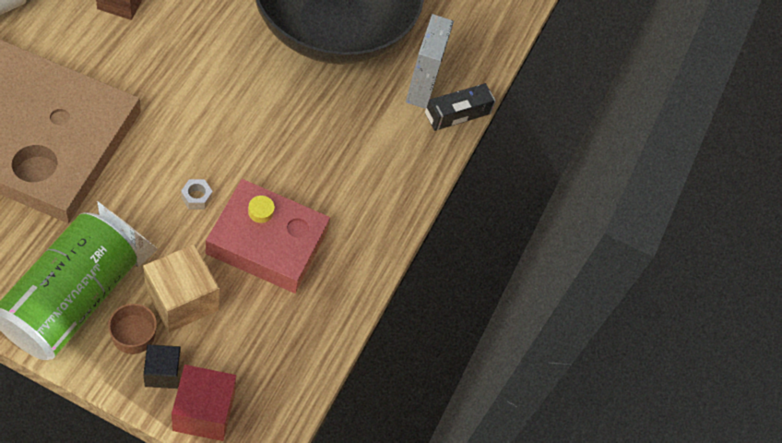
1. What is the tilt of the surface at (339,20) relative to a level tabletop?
Around 0 degrees
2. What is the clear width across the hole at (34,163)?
Around 1.6 in
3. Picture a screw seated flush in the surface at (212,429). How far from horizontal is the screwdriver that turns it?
Around 0 degrees
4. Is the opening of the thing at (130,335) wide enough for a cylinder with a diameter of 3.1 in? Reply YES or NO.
NO
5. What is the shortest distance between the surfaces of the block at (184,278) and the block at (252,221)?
Around 0.7 in
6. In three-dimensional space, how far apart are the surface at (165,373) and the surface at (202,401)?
Around 1.8 in
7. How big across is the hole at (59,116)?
Around 0.7 in
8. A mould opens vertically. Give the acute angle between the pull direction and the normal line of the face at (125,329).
Around 0 degrees
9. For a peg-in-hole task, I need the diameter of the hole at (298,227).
Around 0.8 in
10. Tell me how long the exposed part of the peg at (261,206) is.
Around 0.4 in
